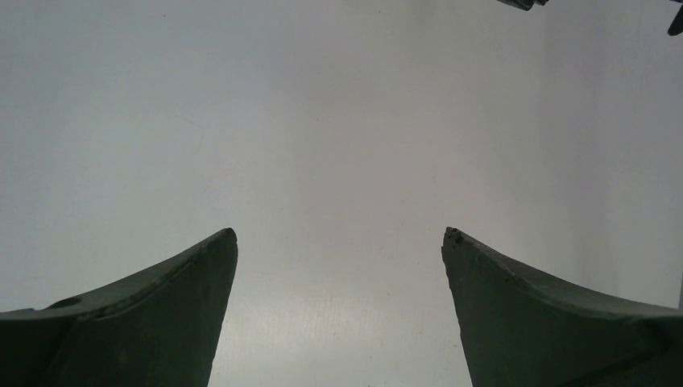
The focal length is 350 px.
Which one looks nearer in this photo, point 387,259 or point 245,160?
point 245,160

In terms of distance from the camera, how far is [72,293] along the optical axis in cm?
24.3

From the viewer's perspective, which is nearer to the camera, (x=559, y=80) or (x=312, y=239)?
(x=312, y=239)

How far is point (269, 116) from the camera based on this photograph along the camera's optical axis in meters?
0.293

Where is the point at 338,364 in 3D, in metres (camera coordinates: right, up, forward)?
(-0.005, -0.165, 0.335)

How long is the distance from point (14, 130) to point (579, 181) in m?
0.594

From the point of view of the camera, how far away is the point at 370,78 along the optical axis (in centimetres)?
32.9

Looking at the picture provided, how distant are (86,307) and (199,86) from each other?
23.5cm

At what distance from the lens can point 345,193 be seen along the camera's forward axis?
1.071 feet

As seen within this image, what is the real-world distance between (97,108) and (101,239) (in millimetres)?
94

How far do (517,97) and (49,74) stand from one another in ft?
1.466

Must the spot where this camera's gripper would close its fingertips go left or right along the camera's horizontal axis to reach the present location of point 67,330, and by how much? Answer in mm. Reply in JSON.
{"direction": "left", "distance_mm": 45}

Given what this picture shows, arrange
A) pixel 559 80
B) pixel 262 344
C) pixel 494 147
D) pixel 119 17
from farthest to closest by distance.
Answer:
pixel 559 80 → pixel 494 147 → pixel 262 344 → pixel 119 17

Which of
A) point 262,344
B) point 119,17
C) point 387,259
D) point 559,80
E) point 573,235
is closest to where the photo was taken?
point 119,17

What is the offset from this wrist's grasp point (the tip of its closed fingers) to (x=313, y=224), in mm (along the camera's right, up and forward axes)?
(-25, -9, 166)

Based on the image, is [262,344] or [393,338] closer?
[262,344]

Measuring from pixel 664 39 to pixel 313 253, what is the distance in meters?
0.647

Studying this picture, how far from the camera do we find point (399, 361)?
14.33 inches

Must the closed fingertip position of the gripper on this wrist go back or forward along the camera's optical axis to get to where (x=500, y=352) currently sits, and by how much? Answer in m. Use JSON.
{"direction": "back", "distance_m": 0.055}

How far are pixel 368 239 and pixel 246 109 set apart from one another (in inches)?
6.44

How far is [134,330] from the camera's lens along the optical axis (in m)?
0.076

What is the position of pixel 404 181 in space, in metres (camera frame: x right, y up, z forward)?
(0.062, 0.013, 0.353)

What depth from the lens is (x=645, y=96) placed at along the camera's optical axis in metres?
0.526

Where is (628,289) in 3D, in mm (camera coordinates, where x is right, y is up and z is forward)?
(449, -149, 539)

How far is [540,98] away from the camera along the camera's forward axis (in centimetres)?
42.9

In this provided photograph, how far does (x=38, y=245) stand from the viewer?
23.4cm

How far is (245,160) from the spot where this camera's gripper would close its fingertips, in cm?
16.5
